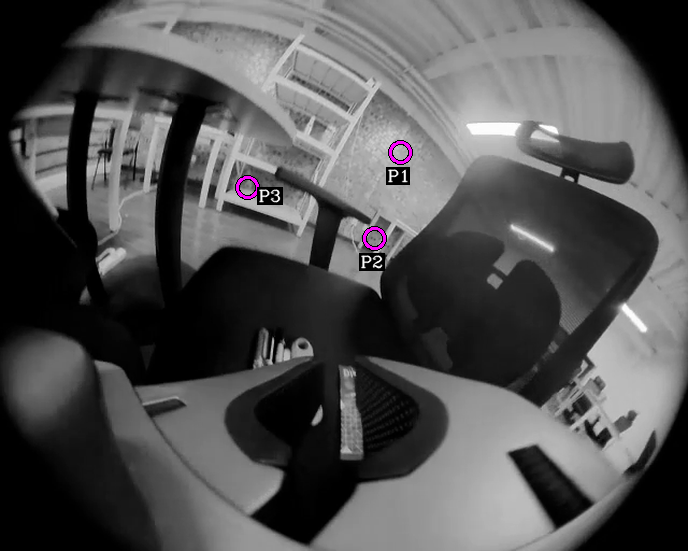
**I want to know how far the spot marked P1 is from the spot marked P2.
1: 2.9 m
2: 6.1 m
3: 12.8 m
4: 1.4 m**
4

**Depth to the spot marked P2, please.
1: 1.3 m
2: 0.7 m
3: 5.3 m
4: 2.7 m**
4

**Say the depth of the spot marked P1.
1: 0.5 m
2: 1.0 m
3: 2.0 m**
3

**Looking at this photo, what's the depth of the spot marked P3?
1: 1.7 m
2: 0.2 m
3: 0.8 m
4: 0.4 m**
1

